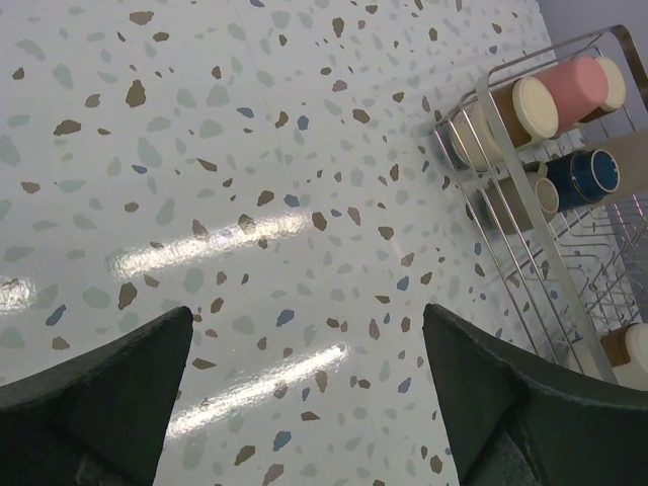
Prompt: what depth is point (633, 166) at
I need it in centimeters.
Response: Point (633, 166) sits about 46.3 cm away.

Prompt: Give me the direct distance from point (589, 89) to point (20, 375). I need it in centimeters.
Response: Approximately 54.5 cm.

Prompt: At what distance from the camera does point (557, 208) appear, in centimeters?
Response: 42.7 cm, roughly.

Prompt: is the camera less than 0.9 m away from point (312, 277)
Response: yes

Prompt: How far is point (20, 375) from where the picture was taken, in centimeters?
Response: The depth is 26.1 cm.

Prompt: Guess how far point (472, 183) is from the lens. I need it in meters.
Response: Approximately 0.486 m.

